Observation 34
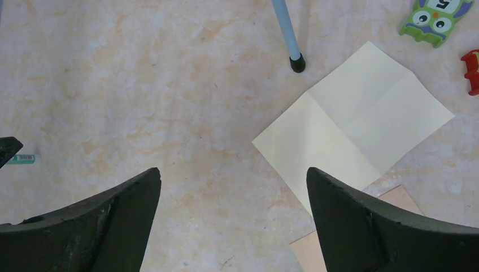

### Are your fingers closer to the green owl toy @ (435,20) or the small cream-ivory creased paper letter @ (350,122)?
For the green owl toy @ (435,20) versus the small cream-ivory creased paper letter @ (350,122), the item nearer the tool tip is the small cream-ivory creased paper letter.

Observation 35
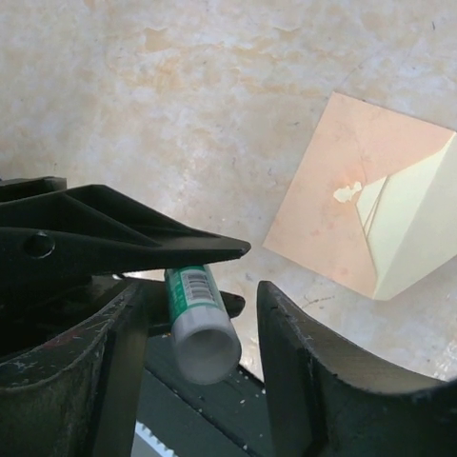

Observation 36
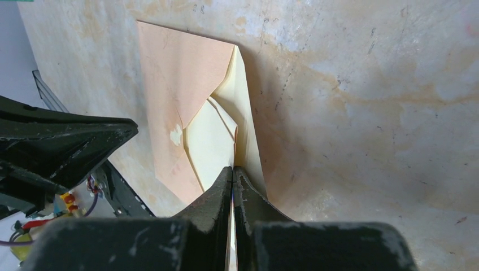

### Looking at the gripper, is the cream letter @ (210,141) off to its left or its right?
To bring the tool in line with the cream letter @ (210,141), nudge it left.

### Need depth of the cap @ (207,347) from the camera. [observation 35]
Along the camera's viewing axis, the cap @ (207,347) is 5 inches out.

